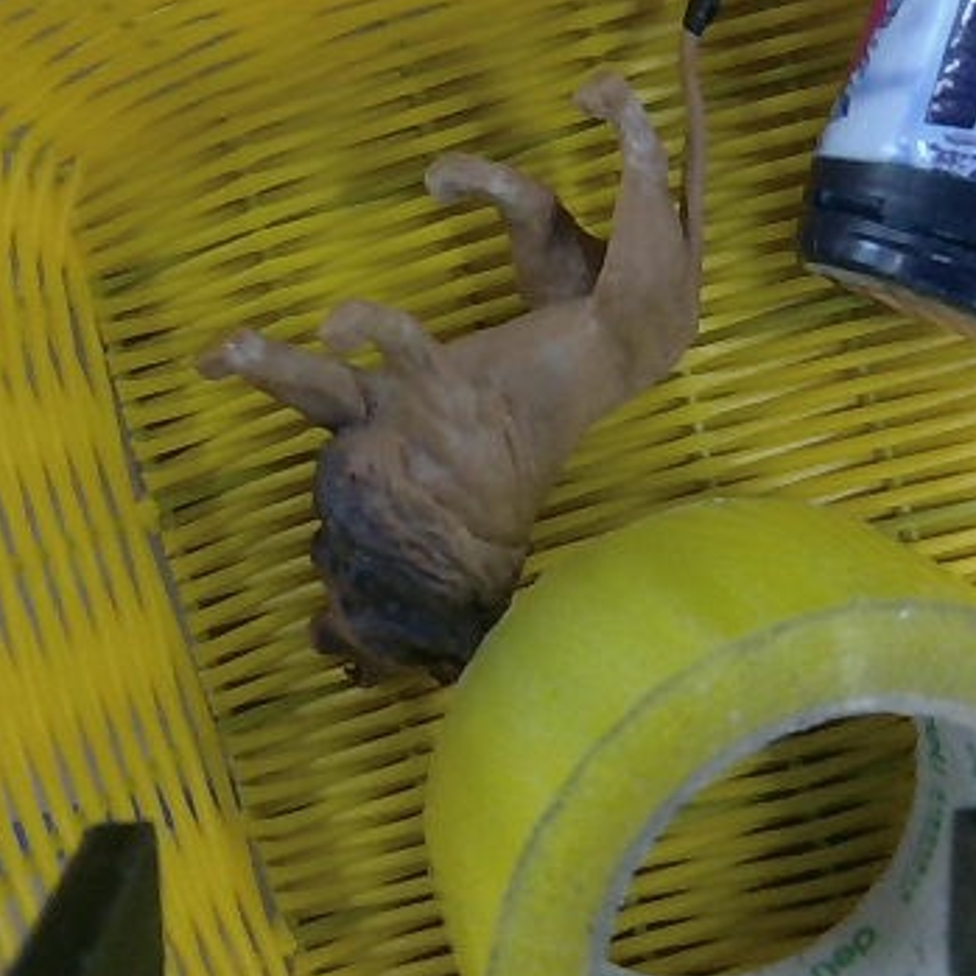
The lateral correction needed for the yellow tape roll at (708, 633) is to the right.
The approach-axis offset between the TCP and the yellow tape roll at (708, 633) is 0.025 m.
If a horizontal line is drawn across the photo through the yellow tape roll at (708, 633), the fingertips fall below it.
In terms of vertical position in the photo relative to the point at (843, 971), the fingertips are further up.
